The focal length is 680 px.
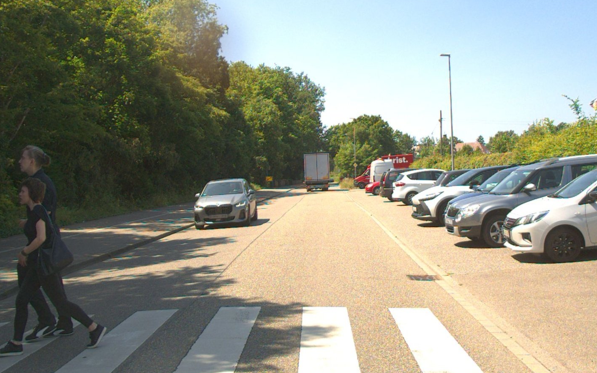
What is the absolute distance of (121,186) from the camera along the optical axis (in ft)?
126

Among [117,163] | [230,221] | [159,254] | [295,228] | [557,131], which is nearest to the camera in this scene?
[159,254]

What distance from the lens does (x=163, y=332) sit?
7.04m

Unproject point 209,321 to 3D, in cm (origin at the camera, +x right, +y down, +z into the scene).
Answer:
(-96, 140, 749)

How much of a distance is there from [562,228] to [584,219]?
392mm

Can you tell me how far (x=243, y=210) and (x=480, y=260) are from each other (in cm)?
1147

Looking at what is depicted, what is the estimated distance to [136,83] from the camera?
3641 cm

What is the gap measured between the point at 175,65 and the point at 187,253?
3315cm

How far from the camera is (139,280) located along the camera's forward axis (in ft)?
37.1

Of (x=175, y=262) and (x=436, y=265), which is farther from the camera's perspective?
(x=175, y=262)

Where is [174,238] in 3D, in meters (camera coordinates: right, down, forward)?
(-3.63, 1.43, 20.13)

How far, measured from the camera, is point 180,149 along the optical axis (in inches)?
1883

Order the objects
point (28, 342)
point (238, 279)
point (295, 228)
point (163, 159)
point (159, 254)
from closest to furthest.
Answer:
point (28, 342) → point (238, 279) → point (159, 254) → point (295, 228) → point (163, 159)

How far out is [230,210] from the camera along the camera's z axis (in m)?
22.7

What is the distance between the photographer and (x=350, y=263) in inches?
487

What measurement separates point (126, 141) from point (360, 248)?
2282 centimetres

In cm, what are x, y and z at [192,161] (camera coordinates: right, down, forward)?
(-781, -178, 5058)

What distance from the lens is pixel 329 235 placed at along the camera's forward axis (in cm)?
1789

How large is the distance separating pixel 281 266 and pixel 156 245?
7.07 m

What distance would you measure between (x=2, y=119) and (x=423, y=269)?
18428 millimetres

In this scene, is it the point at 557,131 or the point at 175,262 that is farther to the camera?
the point at 557,131

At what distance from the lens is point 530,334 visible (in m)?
6.71

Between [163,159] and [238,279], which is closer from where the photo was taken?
[238,279]
